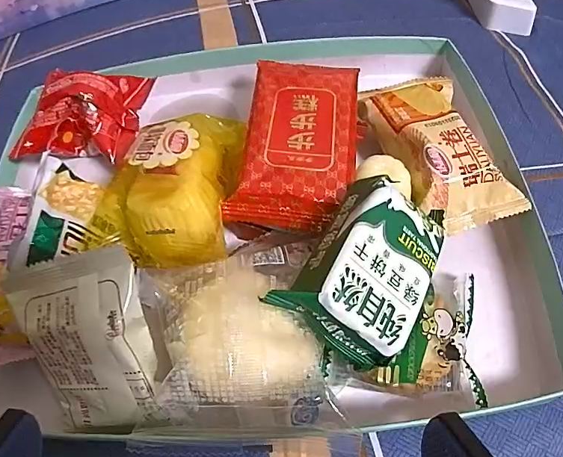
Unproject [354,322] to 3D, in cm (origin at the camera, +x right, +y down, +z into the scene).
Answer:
(2.5, 3.2, 15.4)

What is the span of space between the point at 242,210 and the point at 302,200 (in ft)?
0.090

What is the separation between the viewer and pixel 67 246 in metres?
0.183

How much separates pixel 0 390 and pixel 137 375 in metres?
0.101

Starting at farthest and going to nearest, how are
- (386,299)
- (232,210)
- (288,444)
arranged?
(232,210)
(288,444)
(386,299)

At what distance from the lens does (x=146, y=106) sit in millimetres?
298

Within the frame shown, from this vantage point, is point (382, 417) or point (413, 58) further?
point (413, 58)

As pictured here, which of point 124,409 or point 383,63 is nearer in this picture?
point 124,409

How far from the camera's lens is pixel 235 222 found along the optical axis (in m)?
0.214

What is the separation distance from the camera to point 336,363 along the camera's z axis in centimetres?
17.1

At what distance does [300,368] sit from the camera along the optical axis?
16.2 cm

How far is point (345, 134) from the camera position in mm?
224

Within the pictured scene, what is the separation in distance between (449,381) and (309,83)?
17.0cm

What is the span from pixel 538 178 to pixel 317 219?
6.19 inches

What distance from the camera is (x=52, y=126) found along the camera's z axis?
245 mm

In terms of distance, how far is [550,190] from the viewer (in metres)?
0.250

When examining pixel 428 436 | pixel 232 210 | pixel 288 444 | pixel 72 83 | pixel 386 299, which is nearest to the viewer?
pixel 428 436

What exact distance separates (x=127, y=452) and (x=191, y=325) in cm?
7.4

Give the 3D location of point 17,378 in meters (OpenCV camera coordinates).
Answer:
(-0.136, 0.077, 0.201)

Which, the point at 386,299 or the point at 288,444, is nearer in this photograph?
the point at 386,299

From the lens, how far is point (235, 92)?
302 mm

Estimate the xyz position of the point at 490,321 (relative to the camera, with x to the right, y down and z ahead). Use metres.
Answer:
(0.104, 0.043, 0.207)

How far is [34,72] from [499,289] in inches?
15.45
